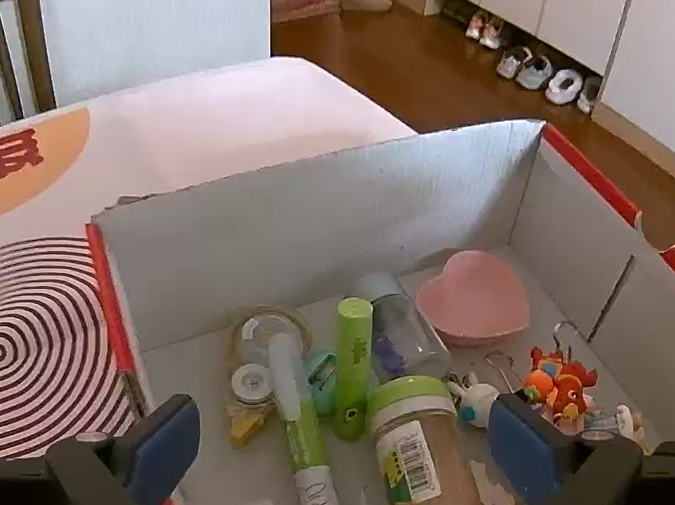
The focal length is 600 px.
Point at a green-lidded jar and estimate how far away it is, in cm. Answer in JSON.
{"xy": [428, 480], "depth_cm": 25.7}
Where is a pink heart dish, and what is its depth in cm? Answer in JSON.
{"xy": [477, 301], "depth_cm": 36.2}
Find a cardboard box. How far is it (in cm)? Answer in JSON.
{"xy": [287, 233], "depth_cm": 33.4}
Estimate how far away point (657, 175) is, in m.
1.82
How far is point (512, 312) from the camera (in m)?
0.36
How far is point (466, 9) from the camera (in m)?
2.47
